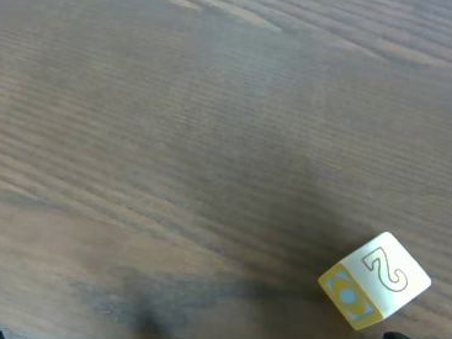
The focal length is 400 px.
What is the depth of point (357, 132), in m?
0.25
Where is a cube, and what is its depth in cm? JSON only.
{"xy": [377, 279], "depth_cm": 17.1}
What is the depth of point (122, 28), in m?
0.28
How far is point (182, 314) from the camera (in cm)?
19.2
